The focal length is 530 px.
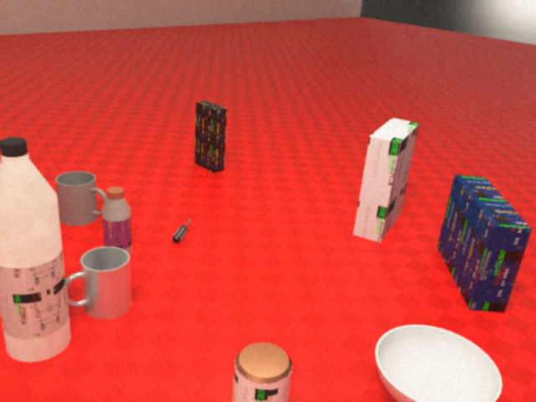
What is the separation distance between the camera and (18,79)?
2.156 metres

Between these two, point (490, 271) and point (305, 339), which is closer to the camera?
point (305, 339)

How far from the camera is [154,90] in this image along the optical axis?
7.125 ft

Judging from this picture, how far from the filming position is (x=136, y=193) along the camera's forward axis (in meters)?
1.269

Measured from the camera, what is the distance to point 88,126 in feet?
5.522

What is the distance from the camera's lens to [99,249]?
2.824 feet

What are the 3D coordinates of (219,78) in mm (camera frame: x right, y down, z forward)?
(-224, -571, 2465)

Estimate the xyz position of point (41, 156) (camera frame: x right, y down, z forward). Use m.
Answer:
(-0.613, -0.121, 1.431)

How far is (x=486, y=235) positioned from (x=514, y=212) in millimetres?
78

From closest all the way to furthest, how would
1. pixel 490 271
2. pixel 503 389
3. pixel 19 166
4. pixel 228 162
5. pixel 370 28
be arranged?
pixel 19 166, pixel 503 389, pixel 490 271, pixel 228 162, pixel 370 28

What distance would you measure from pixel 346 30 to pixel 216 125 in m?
3.492

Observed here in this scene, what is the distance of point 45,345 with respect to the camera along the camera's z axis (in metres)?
0.740

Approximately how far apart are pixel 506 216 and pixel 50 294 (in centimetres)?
73.4

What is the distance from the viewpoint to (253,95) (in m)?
2.215

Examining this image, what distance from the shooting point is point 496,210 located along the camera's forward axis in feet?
3.033

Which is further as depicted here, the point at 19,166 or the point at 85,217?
the point at 85,217

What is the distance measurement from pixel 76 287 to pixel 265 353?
437mm

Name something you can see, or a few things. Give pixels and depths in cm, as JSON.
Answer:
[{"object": "bottle", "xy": [30, 260], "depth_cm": 67.8}, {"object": "mug", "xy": [78, 198], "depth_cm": 107.6}]
